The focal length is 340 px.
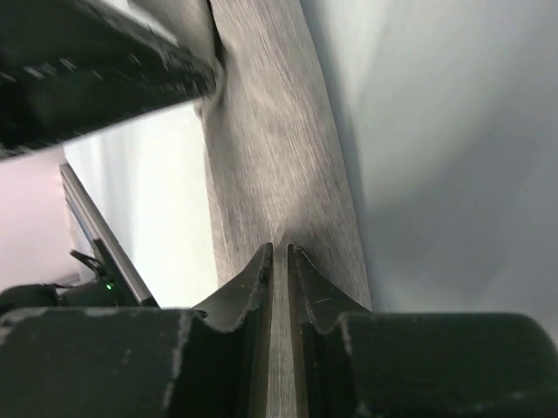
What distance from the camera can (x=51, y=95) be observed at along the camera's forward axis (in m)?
0.126

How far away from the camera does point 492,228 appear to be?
4.15 inches

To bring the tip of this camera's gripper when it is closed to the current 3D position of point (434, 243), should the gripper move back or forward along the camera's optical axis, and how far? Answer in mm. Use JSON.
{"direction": "back", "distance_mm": 29}

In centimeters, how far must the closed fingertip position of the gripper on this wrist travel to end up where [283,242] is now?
0.6

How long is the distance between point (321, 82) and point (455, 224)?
0.071 meters

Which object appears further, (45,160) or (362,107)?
(45,160)

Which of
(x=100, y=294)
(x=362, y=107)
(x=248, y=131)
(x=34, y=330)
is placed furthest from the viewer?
(x=100, y=294)

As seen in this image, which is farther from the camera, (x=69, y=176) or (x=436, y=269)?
(x=69, y=176)

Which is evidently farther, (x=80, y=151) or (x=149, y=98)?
(x=80, y=151)

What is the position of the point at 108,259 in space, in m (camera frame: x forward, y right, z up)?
(0.476, -0.241, -0.076)

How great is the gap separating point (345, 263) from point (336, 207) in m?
0.023

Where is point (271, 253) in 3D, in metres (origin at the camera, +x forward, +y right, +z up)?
(0.145, -0.004, -0.020)

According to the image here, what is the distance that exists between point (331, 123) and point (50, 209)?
69.2cm

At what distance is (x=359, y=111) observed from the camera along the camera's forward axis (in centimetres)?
13.0

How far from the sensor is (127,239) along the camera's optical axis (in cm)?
40.4

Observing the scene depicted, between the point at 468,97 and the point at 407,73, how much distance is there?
2.2cm

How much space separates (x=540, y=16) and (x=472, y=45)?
0.052 feet

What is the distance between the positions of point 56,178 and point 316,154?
2.137 feet

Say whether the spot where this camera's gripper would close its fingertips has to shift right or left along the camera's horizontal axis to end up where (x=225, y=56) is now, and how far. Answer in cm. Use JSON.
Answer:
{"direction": "left", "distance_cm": 2.4}

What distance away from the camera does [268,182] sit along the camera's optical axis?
157 millimetres

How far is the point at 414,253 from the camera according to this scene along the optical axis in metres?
0.127

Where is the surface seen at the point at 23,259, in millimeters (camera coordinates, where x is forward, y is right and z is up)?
(666, -507, -106)

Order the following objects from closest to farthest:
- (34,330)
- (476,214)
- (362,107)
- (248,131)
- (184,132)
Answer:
(34,330)
(476,214)
(362,107)
(248,131)
(184,132)

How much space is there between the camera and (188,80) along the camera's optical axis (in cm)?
14.4

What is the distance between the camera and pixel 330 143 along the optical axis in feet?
0.435

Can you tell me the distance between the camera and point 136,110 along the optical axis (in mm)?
140

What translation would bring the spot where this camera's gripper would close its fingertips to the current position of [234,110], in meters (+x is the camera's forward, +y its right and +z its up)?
(0.014, -0.021, 0.063)
